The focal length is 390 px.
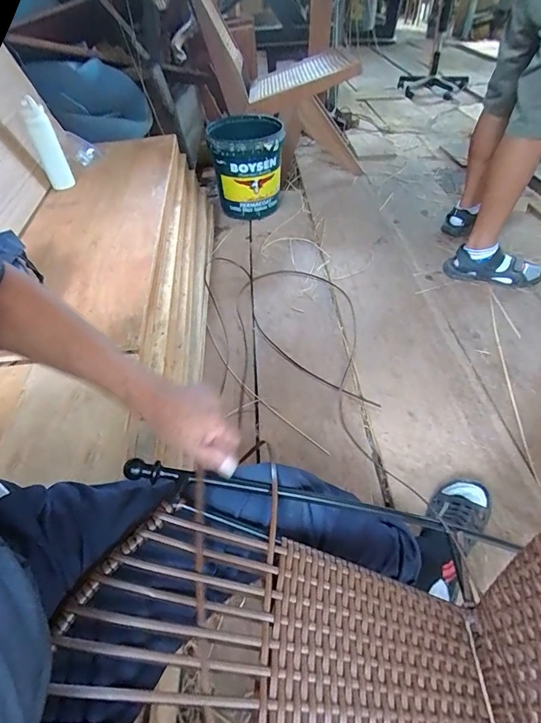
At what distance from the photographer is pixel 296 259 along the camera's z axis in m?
1.528

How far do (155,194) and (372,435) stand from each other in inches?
35.29

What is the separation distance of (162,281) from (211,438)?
2.031ft

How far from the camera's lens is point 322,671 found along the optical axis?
1.224 ft

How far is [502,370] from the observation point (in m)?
1.052

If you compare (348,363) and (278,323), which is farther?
(278,323)

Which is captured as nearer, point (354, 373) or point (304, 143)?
point (354, 373)

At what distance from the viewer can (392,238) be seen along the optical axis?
1528 millimetres

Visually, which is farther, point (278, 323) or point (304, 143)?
point (304, 143)

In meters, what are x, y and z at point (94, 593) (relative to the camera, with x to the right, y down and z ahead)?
(-0.165, 0.216, 0.373)

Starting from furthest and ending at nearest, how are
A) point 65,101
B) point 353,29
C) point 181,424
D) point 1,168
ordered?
1. point 353,29
2. point 65,101
3. point 1,168
4. point 181,424

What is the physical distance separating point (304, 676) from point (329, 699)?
0.092 feet

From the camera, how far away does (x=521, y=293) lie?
1.289 m

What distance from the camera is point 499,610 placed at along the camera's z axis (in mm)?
438

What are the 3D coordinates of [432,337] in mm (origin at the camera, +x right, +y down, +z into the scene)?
(466, -71, 1142)

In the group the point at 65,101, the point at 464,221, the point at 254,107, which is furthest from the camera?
the point at 254,107

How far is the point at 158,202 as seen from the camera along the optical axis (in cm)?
111.0

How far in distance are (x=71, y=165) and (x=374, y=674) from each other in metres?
1.425

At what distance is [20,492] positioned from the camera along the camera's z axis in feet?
1.337

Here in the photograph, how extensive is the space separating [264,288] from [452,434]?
2.386ft

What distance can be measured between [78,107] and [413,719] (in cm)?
174.4

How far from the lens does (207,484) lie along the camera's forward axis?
45.7 cm

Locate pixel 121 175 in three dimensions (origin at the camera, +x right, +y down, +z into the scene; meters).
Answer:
(-0.475, -0.593, 1.235)
